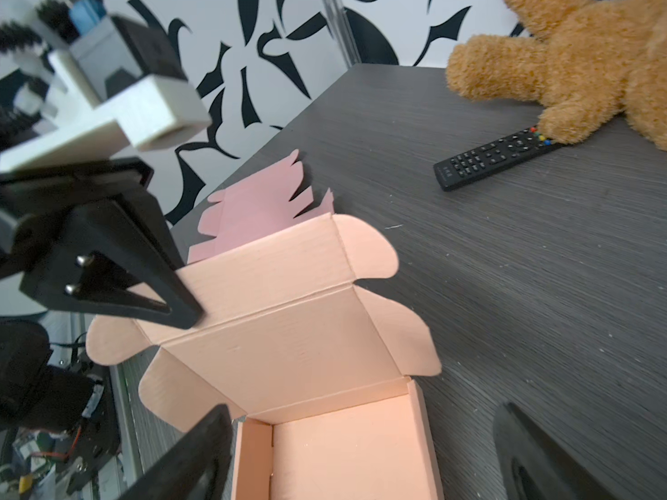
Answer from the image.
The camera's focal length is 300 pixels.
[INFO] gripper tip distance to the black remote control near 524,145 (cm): 37.4
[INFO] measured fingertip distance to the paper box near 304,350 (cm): 11.6
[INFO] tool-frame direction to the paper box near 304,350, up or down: down
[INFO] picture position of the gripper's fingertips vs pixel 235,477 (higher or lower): higher
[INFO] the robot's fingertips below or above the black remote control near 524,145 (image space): below
